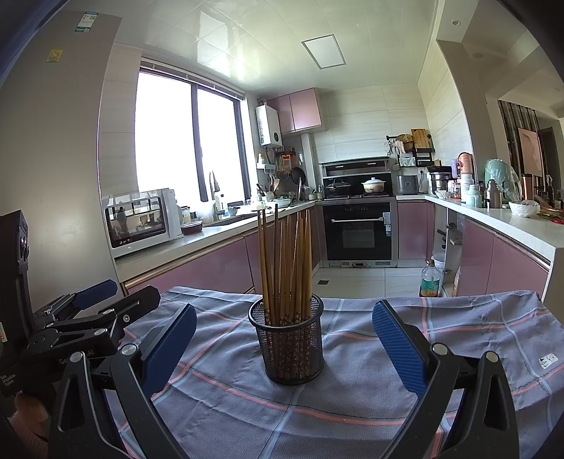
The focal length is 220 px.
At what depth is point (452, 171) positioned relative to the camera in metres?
1.40

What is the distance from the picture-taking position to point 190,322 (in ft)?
0.33

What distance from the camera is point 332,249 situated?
2.50m

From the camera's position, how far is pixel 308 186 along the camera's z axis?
2.87 meters

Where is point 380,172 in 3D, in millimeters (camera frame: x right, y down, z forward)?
(1195, -882, 2364)

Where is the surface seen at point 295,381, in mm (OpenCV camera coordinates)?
(16, 171, 233)

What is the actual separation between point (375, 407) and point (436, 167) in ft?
6.86

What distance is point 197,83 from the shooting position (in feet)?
5.05

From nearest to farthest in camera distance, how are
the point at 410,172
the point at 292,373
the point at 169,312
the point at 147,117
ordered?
the point at 292,373
the point at 169,312
the point at 147,117
the point at 410,172

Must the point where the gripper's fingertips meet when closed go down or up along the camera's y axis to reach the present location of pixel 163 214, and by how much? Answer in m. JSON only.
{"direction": "up", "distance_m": 0.173}

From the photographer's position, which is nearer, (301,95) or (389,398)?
(389,398)

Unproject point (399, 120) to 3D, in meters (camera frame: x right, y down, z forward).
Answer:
(1.501, -1.599, 2.180)

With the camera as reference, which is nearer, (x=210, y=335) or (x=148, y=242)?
(x=210, y=335)

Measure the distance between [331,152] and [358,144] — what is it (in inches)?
15.28

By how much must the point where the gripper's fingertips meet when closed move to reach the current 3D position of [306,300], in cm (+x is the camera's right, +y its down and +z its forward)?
(2.8, 3.5, 14.0)

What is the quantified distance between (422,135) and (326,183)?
1.48 m

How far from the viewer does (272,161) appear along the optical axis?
265.2cm

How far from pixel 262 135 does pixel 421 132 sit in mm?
2046

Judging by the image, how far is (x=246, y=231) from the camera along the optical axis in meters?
1.22

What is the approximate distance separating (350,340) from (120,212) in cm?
92.3

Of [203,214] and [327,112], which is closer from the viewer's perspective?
[203,214]

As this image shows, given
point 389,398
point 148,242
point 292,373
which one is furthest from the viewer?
point 148,242

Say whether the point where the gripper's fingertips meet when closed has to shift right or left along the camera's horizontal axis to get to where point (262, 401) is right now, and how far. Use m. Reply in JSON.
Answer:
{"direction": "left", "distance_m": 0.027}

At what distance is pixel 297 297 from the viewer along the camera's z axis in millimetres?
271

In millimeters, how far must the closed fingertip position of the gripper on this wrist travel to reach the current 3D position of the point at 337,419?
164

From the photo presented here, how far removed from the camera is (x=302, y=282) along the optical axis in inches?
10.92

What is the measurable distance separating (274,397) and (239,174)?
8.051 ft
